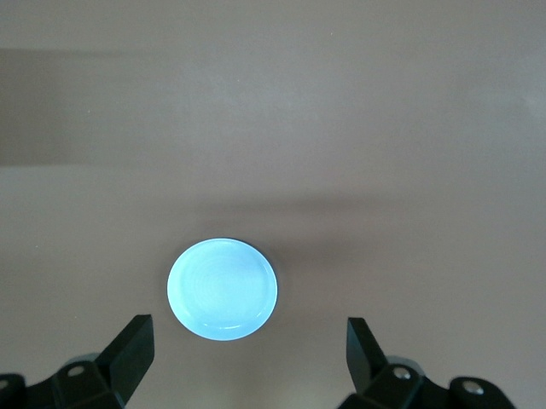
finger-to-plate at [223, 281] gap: 16.6 in.
